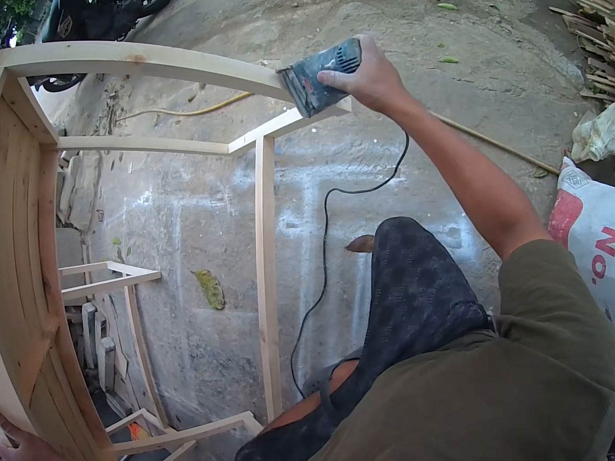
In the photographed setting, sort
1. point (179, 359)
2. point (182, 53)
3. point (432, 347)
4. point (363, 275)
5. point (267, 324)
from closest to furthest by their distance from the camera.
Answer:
point (182, 53), point (432, 347), point (267, 324), point (363, 275), point (179, 359)

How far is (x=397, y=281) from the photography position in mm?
568

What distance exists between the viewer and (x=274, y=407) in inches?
29.78

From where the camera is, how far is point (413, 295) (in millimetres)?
528

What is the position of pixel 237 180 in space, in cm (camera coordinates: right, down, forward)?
(-25.6, -18.3, 97.1)

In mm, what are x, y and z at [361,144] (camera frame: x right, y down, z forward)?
(162, -258, 792)

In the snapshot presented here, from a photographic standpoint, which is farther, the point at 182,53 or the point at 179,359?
the point at 179,359

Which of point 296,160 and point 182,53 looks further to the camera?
point 296,160

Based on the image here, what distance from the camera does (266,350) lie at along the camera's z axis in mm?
746

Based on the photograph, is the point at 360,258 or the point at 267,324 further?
the point at 360,258

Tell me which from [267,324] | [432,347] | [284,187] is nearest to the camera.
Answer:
[432,347]

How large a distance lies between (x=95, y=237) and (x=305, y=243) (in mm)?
1478

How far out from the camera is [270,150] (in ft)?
2.380

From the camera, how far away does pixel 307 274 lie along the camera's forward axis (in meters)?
0.877

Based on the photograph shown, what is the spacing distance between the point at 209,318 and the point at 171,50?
3.272ft

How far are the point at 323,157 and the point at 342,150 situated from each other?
0.222 feet

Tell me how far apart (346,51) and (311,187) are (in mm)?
536

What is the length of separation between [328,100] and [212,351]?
1.073m

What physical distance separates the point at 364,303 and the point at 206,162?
0.783 metres

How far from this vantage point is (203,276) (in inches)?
40.76

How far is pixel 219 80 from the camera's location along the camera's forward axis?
1.256ft

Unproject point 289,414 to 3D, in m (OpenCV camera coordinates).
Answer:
(-0.049, 0.464, 0.587)

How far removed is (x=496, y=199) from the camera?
0.297 m
